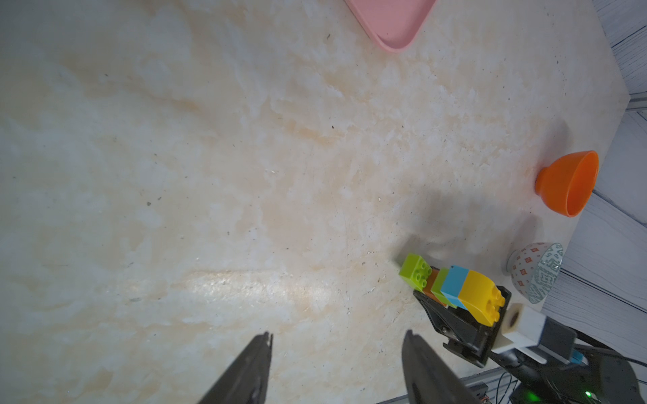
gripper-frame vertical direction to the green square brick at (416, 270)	down
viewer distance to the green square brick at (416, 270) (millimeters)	290
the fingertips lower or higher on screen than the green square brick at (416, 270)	lower
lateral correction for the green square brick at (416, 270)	right
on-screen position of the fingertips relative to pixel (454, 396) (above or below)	above
